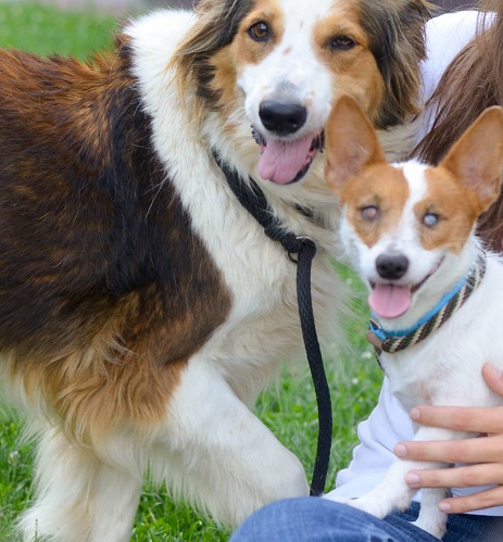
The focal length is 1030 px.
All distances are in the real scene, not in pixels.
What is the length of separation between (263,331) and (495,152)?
106cm

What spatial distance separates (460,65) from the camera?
2647mm

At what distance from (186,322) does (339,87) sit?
0.71 m

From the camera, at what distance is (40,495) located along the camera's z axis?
10.1ft

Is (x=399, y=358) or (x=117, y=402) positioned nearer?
(x=399, y=358)

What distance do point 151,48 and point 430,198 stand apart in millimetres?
1269

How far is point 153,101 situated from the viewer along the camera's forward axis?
2.75 meters

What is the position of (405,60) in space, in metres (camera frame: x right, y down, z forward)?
(0.40, -0.55, 2.66)

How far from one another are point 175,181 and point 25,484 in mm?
1248

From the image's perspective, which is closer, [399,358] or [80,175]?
[399,358]

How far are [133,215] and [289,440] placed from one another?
1.13 meters

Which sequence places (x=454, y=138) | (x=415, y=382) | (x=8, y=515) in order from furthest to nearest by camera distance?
(x=8, y=515) → (x=454, y=138) → (x=415, y=382)

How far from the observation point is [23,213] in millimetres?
2732

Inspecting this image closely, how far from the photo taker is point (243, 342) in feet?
8.98

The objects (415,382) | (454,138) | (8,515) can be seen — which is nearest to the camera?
(415,382)

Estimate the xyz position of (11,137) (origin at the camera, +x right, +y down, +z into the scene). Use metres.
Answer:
(-0.64, -0.36, 2.76)

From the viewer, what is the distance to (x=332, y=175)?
6.36 feet

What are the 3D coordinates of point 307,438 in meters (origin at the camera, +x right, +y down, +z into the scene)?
(0.19, 0.56, 3.48)

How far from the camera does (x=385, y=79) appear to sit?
8.71 ft

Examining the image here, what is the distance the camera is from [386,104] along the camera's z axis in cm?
267

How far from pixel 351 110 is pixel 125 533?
160 cm

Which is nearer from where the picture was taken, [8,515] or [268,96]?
[268,96]

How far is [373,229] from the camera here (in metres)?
1.87
